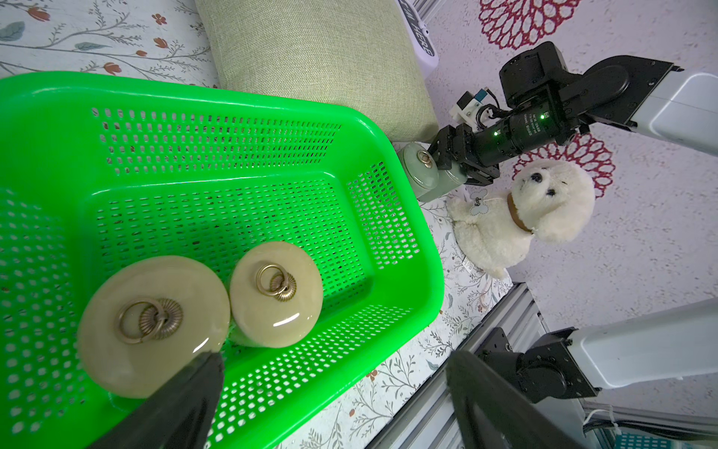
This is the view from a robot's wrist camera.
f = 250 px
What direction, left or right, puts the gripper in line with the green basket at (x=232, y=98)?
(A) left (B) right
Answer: (A) left
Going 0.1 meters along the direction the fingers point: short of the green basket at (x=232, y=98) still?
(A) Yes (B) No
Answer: (A) Yes
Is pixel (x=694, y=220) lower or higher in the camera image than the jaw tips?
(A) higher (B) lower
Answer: (A) higher
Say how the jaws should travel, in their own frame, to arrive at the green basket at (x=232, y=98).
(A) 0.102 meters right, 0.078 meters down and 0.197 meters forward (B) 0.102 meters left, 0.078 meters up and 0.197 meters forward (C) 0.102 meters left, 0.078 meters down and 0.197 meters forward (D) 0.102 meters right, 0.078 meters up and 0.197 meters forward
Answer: (B) 0.102 meters left, 0.078 meters up and 0.197 meters forward
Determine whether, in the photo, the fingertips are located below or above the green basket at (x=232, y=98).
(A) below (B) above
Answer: (A) below
